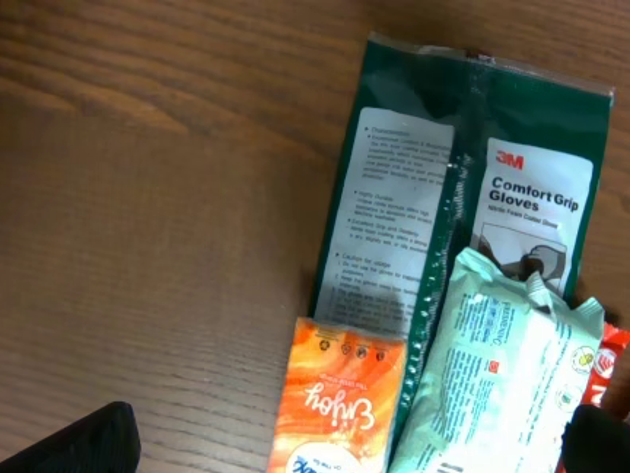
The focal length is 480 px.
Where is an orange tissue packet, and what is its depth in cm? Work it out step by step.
Pixel: (339, 400)
Edge pixels: (280, 403), (391, 426)
Apparent size = sqrt((391 - 280)^2 + (426 - 403)^2) = 113 px
Physical size: about 4.9 cm
Distance = focal length * physical size / apparent size = 480 * 4.9 / 113 = 20.8 cm
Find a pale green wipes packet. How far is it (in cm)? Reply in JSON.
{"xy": [514, 348], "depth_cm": 21.1}
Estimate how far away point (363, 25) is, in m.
0.259
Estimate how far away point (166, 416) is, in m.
0.239
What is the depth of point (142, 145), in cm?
24.8
